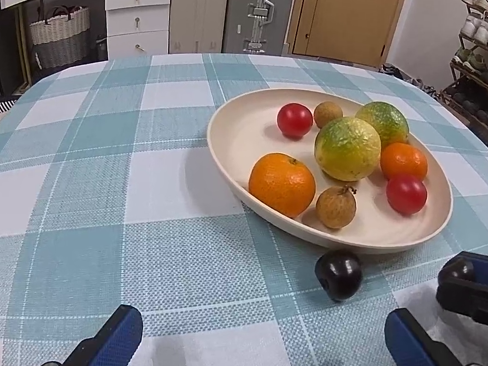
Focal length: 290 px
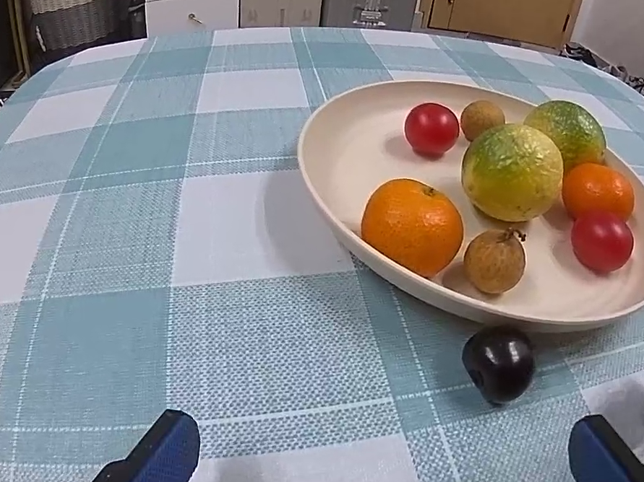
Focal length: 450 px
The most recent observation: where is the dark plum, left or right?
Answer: Right.
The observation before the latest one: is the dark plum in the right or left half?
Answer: Right.
